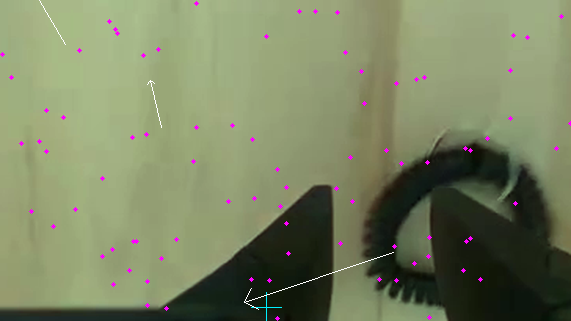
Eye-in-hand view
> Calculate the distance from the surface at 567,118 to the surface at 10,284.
179 millimetres
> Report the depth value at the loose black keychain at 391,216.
148 millimetres
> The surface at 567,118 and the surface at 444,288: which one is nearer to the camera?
the surface at 444,288
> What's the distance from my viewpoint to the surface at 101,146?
162 millimetres
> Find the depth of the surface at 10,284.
169 millimetres
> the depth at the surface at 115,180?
163 millimetres
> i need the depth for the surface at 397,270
149 millimetres
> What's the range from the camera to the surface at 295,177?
156 millimetres
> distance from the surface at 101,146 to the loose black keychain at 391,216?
91 millimetres
